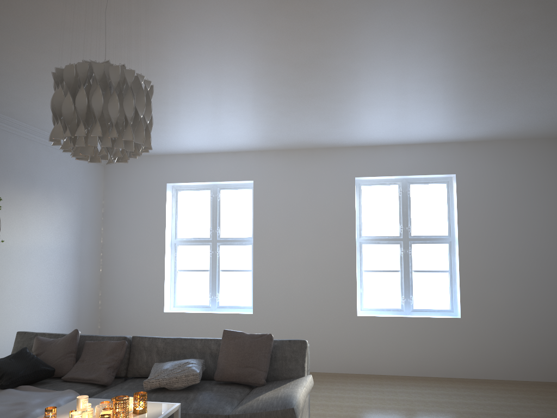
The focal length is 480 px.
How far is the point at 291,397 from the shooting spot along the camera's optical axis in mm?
3078

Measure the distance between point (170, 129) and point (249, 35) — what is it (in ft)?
7.91

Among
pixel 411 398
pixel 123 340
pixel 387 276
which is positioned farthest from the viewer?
pixel 387 276

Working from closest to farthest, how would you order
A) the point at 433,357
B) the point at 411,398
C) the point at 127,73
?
the point at 127,73 < the point at 411,398 < the point at 433,357

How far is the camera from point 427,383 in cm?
538

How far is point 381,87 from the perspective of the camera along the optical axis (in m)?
3.99

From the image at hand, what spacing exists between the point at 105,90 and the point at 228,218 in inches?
192

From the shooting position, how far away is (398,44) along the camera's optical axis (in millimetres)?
3196

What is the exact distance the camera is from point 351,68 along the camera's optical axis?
360cm

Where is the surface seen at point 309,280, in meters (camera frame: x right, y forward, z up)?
(0.38, 6.04, -0.79)

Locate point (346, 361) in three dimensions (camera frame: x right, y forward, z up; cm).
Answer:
(82, 587, -176)

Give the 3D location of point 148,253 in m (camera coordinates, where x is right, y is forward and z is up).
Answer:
(-1.74, 6.46, -0.49)

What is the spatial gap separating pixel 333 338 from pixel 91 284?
3225 millimetres

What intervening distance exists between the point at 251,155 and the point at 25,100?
2.78 metres

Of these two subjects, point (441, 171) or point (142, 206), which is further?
point (142, 206)

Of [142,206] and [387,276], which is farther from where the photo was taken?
[142,206]

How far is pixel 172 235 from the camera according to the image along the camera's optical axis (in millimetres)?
6641

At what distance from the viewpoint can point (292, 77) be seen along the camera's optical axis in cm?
376

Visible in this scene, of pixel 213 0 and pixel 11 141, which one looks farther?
pixel 11 141

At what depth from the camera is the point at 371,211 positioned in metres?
6.22

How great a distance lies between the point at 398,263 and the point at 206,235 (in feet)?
8.42

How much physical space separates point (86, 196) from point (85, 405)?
4226 mm

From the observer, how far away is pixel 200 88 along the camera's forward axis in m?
4.02
